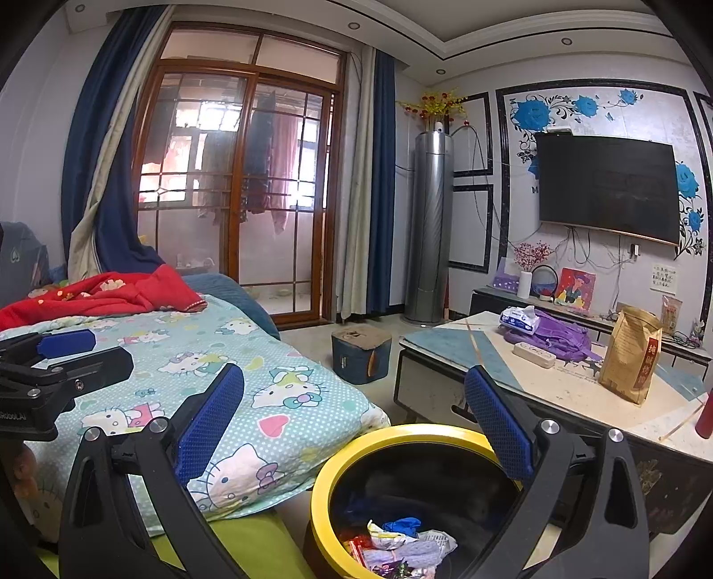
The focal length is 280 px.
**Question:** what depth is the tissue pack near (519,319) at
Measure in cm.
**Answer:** 91.9

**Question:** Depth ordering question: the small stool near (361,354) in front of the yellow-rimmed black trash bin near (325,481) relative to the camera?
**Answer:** no

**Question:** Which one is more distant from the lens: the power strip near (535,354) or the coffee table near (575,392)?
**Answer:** power strip

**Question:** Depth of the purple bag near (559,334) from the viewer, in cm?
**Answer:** 82.3

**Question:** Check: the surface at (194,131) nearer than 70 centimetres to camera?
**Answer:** no

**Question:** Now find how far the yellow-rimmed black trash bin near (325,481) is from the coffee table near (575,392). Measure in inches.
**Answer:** 27.5

